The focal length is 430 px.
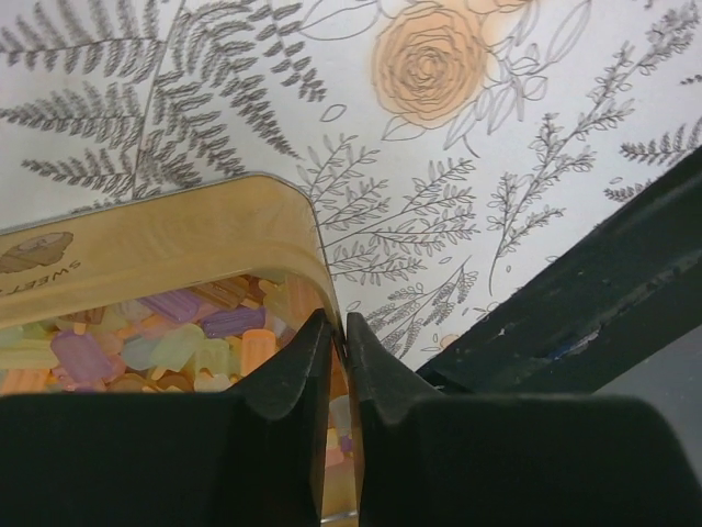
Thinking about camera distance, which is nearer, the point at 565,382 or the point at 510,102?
the point at 510,102

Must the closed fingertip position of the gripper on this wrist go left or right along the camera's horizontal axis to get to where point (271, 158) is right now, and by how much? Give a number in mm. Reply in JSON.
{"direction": "left", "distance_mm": 24}

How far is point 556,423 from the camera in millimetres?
32

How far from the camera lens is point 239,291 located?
183 millimetres

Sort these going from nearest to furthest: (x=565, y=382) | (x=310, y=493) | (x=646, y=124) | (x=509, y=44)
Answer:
1. (x=310, y=493)
2. (x=509, y=44)
3. (x=646, y=124)
4. (x=565, y=382)

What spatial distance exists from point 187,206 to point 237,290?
4.3cm

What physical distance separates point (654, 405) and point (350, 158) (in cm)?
29.7

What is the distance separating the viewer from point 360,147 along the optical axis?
0.16 m

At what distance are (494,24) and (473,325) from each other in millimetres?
139

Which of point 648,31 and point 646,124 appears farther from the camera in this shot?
point 646,124

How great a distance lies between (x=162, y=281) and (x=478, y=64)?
0.13 meters

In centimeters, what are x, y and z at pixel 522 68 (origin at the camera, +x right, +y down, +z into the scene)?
(6.3, -7.0, 14.9)

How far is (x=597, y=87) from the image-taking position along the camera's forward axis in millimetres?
157

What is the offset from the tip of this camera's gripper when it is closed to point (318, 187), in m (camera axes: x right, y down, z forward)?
(-0.008, -0.049, 0.015)

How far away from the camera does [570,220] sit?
0.19 m

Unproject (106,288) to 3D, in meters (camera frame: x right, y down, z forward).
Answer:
(-0.081, 0.007, 0.147)

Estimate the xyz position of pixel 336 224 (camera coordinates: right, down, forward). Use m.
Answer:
(-0.003, -0.017, 0.175)

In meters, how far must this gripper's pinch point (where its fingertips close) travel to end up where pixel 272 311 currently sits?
0.05

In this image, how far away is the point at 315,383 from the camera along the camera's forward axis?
95 mm

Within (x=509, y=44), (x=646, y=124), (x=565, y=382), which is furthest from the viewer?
(x=565, y=382)

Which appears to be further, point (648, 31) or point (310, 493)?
point (648, 31)

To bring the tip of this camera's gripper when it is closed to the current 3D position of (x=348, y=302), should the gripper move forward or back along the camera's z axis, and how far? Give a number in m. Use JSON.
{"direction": "forward", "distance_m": 0.051}

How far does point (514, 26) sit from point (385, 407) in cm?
13.5

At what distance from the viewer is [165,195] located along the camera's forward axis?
156 millimetres

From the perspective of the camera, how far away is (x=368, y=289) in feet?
0.65

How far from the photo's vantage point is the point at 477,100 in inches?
6.04

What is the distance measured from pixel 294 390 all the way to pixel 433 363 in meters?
0.17
